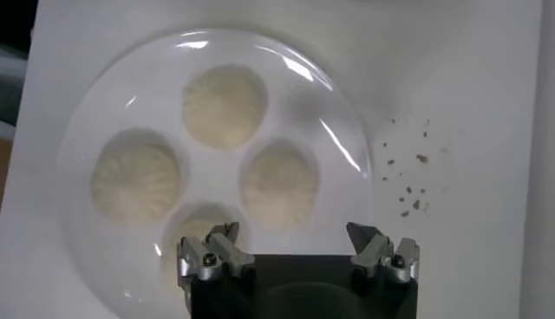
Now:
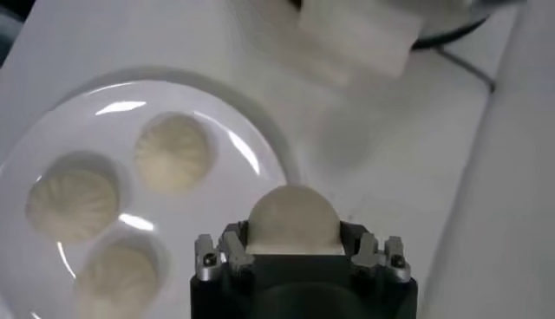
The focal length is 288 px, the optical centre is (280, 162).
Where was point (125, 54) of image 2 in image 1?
[147, 19]
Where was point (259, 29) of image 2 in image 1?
out of view
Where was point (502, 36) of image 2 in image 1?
out of view
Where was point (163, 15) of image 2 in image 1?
out of view
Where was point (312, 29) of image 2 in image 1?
out of view
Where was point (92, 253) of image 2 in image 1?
[167, 235]
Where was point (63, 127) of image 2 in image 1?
[106, 106]
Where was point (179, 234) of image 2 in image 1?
[250, 196]
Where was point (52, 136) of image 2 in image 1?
[98, 118]
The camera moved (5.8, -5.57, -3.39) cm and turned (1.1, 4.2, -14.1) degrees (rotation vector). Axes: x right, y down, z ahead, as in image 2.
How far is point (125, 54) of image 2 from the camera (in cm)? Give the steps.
In image 1: (147, 19)
Lens distortion: small
Without the rotation = (147, 19) rotated by (-1.1, -4.2, 14.1) degrees = (162, -10)
Disparity in y = -10 - 54 = -64 px
Pixels from centre = -10 - 162 = -172 px
Depth = (focal length · move down - pixels from centre · move ahead) / disparity = (288 · (-5.57) - (-172) · (-3.39)) / (-64) = (-1604.16 - 583.08) / (-64) = -2187.24 / (-64) = 34.2 cm
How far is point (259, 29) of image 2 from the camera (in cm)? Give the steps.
In image 1: out of view, so can't triangulate
Depth ≈ 37.2 cm
